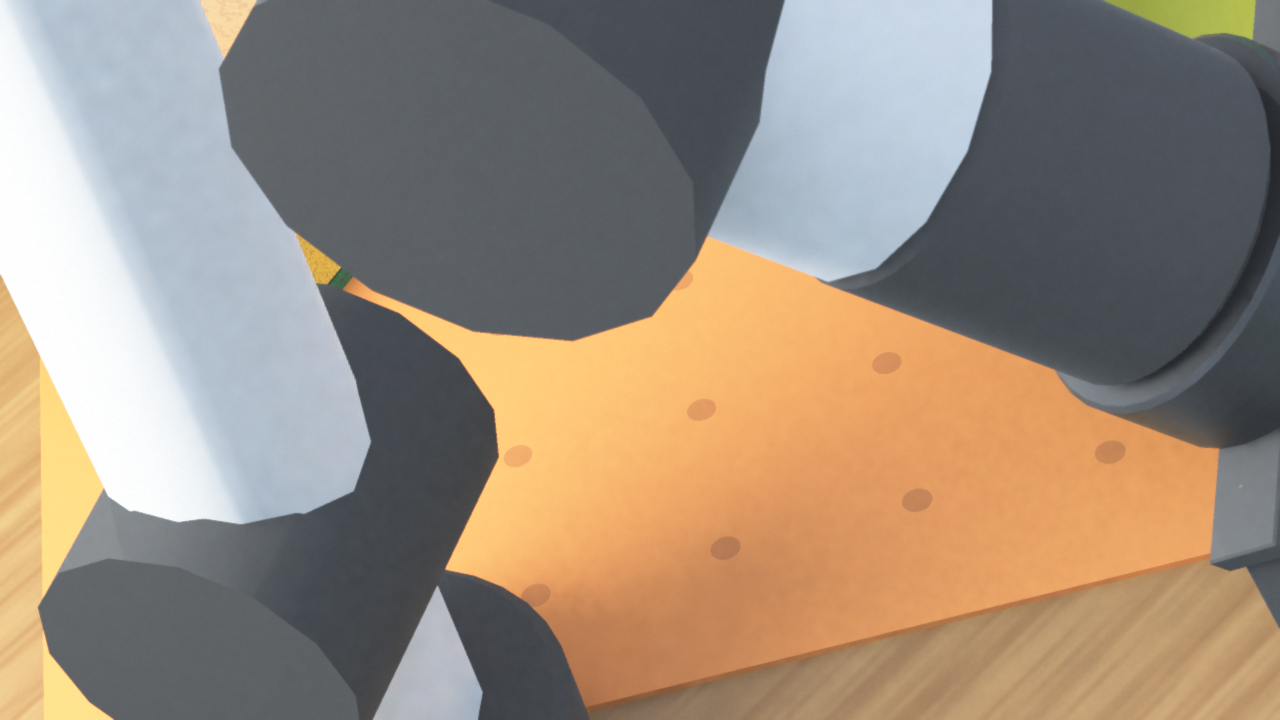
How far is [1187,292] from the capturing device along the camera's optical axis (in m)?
0.75

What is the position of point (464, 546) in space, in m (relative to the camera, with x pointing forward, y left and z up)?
(1.168, 0.049, -0.052)

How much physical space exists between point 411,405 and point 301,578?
0.06m

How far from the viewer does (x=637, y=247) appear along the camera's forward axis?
0.69 metres

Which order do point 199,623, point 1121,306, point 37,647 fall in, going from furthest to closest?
point 37,647 → point 199,623 → point 1121,306

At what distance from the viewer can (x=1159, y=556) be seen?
110.5cm

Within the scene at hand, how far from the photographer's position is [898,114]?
2.335 feet

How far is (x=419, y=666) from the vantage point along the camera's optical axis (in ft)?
3.42

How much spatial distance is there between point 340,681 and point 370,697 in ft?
0.05

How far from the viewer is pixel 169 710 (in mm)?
1022

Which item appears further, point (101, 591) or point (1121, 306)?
point (101, 591)

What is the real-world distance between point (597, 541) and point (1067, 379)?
0.38 metres

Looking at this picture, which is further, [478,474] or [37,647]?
[37,647]

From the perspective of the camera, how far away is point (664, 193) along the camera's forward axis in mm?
674

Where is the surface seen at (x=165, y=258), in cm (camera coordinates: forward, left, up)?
(92.3, 10.5, 2.2)

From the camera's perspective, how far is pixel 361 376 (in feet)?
3.32

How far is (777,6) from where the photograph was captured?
695 mm

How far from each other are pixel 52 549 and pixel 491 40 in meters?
0.57

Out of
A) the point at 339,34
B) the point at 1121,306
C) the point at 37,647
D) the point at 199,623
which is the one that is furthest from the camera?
the point at 37,647

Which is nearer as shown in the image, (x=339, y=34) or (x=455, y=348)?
(x=339, y=34)

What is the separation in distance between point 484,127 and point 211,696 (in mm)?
363

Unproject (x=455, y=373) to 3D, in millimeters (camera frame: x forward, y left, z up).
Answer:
(1029, 46, -3)

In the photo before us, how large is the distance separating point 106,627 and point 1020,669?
246mm
